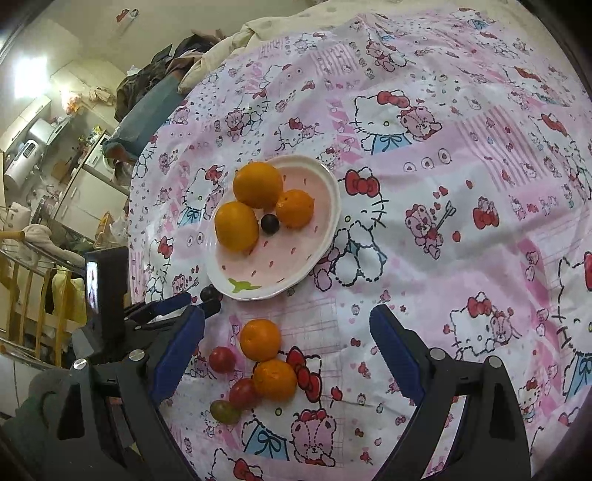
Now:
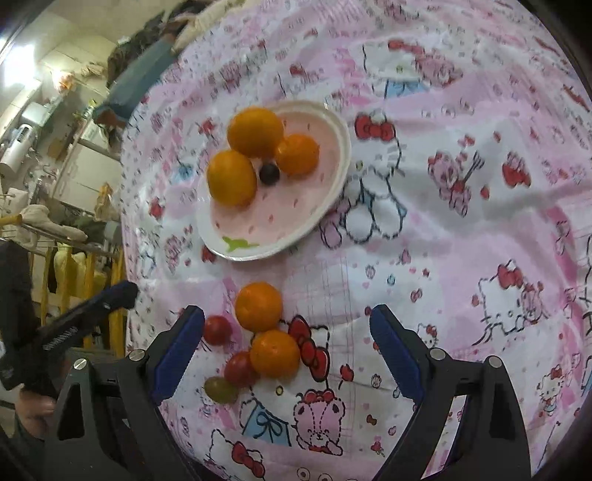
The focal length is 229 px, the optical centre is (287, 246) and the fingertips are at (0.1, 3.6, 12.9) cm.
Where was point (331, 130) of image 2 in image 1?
[324, 185]
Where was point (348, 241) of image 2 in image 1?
[337, 284]
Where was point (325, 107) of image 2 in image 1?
[319, 163]
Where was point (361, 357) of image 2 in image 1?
[348, 379]
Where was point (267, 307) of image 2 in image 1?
[267, 339]
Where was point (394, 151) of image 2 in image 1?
[378, 205]
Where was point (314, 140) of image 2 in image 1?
[309, 195]
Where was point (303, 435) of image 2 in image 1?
[300, 450]
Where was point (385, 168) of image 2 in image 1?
[369, 221]
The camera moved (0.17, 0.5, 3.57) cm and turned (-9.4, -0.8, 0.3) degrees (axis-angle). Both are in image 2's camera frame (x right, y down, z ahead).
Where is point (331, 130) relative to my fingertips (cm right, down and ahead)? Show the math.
Same point in image 1: (324, 185)
Lens distortion: too large to triangulate
Estimated depth ≈ 20.2 cm
Right of the camera ≈ 4.4 cm
Down from the camera ≈ -11.5 cm
Offset = (right, down, depth) - fingertips = (4.4, -11.5, 20.2) - (0.1, 3.6, 12.9) = (4.3, -15.1, 7.3) cm
Is that point where the fingertips would close? no
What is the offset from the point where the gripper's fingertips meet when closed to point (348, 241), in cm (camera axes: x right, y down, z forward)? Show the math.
Same point in image 1: (337, 284)
Lens distortion: small
Without the rotation = (337, 284) rotated by (9.4, 0.8, -0.3) degrees = (340, 246)
Parallax in x = 340 - 348 = -8 px, too small to triangulate
Estimated depth ≈ 17.9 cm
Right of the camera = (x - centre x) × depth / focal length = (348 - 287) × 17.9 / 229 = 4.8 cm
Down from the camera = (y - centre y) × depth / focal length = (241 - 246) × 17.9 / 229 = -0.4 cm
Offset = (right, down, depth) - fingertips = (4.8, -0.4, 17.9) - (0.1, 3.6, 12.9) = (4.7, -4.0, 5.0) cm
Is that point where the fingertips would close? no
